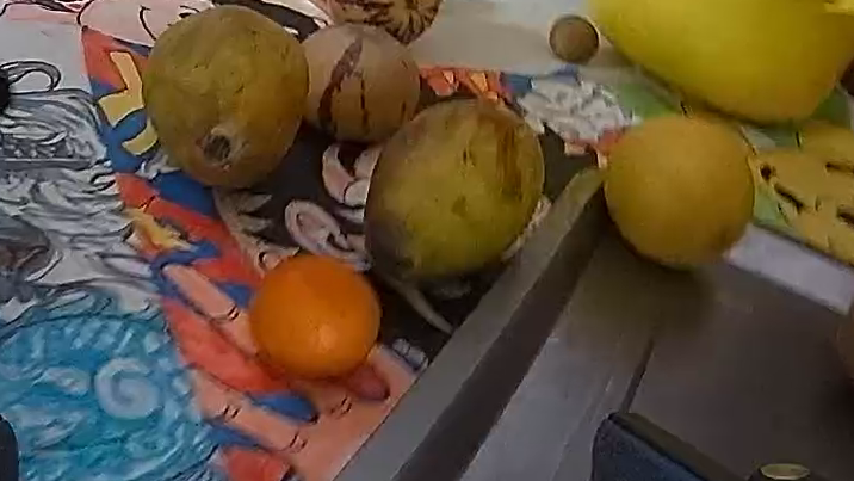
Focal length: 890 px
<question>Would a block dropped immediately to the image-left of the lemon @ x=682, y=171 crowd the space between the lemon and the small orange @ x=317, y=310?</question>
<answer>Yes</answer>
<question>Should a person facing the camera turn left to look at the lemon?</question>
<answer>Yes</answer>
